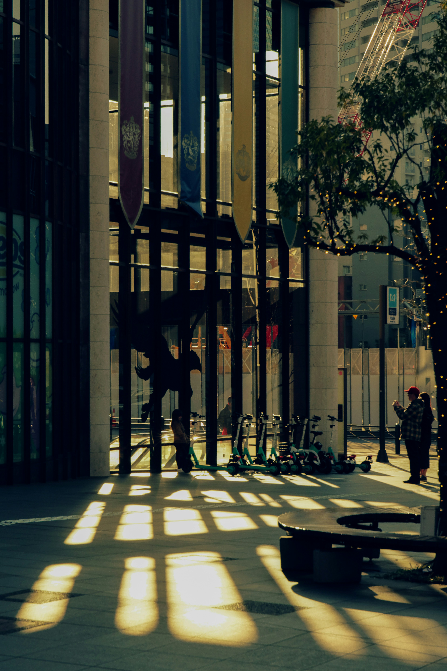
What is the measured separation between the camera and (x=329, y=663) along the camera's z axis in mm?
5117

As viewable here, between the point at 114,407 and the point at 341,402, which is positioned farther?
the point at 341,402

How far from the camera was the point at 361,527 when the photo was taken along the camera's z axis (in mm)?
9211

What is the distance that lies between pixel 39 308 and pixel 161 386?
3.82 metres

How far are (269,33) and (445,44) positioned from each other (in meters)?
14.4

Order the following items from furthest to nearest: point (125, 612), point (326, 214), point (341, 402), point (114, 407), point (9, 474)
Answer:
point (341, 402), point (114, 407), point (9, 474), point (326, 214), point (125, 612)

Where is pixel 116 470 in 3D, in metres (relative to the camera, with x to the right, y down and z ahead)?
(-2.27, 2.87, 18.47)

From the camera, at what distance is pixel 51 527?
10773mm

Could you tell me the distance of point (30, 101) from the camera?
52.8ft

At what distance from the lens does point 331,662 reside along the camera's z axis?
16.9 feet

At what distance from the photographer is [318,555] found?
7.51 m

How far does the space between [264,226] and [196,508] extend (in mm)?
10724

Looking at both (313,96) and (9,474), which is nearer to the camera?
(9,474)

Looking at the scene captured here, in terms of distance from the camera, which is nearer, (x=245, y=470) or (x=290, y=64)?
(x=245, y=470)

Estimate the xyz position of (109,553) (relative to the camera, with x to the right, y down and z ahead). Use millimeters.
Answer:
(-1171, 2243, 8961)

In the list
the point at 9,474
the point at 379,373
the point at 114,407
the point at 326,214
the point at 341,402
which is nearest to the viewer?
the point at 326,214

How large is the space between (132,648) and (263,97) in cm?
1863

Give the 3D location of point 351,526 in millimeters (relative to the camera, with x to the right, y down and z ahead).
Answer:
(1295, 1931, 8820)

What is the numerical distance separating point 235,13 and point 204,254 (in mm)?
5987

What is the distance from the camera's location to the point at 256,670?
16.4ft

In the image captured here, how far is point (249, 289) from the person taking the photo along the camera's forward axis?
21.8m

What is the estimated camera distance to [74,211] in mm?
17547

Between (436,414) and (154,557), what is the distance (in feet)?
79.7
